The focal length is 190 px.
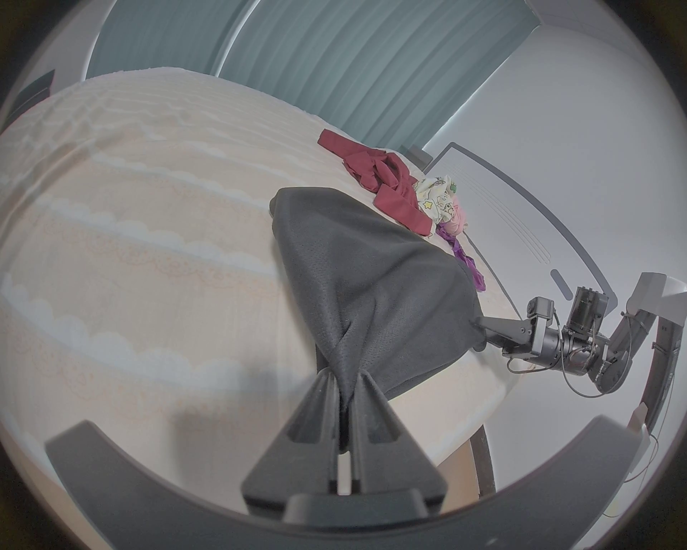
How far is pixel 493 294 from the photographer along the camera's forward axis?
0.564 m

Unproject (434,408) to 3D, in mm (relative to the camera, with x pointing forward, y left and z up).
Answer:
(130, -79, -116)

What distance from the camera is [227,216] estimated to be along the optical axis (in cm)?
13.3

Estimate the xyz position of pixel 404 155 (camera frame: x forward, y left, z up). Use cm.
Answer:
(152.9, -58.5, 113.6)

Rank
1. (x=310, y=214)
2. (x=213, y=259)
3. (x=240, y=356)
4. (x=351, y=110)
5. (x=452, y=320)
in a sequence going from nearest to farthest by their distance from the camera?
1. (x=240, y=356)
2. (x=213, y=259)
3. (x=310, y=214)
4. (x=452, y=320)
5. (x=351, y=110)

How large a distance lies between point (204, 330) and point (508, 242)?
1142mm

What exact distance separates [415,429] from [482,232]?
43.63 inches

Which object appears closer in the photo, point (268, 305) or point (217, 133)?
point (268, 305)

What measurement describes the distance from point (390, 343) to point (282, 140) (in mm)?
402

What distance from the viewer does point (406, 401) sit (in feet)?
0.394

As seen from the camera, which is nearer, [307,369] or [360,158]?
[307,369]

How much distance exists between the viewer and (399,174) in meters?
0.364

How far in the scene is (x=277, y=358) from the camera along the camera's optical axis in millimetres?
92

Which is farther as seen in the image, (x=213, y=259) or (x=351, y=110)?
(x=351, y=110)

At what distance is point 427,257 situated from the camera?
210 mm

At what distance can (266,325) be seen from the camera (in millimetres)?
101

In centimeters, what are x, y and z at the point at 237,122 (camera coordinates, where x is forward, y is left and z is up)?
(26.3, 20.2, 29.3)

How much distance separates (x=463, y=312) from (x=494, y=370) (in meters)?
0.165

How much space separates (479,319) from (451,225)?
439 mm

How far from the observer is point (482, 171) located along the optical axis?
2.984 ft

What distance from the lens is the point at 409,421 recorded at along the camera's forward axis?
11.1cm

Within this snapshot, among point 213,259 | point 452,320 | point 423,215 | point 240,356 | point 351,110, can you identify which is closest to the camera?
point 240,356

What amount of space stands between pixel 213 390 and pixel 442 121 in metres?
2.094
